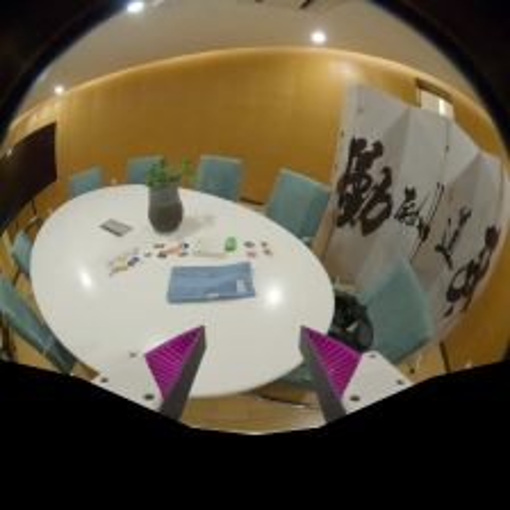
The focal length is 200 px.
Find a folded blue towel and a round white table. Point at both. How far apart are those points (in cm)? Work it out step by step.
Folded blue towel: at (210, 281), depth ≈ 77.0 cm
Round white table: at (137, 308), depth ≈ 63.0 cm
Gap across the image ≈ 27.9 cm
Depth gap = 77.0 - 63.0 = 14.0 cm
Straight-line distance = √(gap across the image² + depth gap²) = √(27.9² + 14.0²) = 31.2 cm
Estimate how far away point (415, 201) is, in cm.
101.6
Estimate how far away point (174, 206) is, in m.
0.962
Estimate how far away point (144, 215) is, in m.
1.178
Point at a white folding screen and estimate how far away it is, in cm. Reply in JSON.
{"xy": [410, 206], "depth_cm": 107.0}
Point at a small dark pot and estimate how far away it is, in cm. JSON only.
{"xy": [165, 215], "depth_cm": 94.7}
